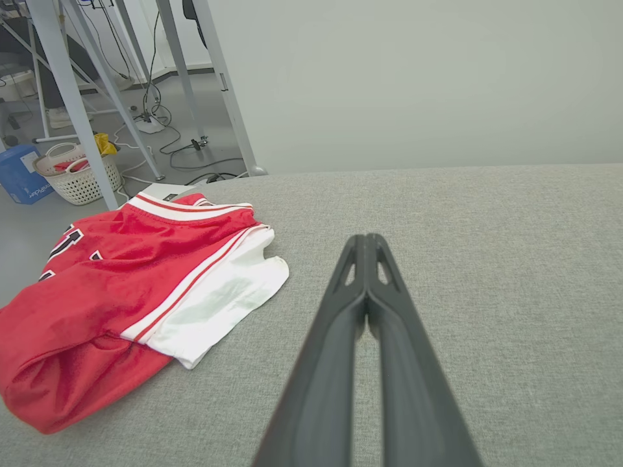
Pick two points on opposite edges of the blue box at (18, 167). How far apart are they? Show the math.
True size ≈ 20.9 cm
Endpoints: (7, 149), (37, 199)
Size in the image = √((37 - 7)² + (199 - 149)²) = 58 px
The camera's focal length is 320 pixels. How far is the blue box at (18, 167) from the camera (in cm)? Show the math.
Distance from the camera = focal length · true size / size in the image = 320 · 20.9 / 58 = 115.3 cm
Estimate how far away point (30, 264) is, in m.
0.940
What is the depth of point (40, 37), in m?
0.721
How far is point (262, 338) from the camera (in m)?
0.251
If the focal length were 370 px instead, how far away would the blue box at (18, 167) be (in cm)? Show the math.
Distance from the camera = focal length · true size / size in the image = 370 · 20.9 / 58 = 133.3 cm
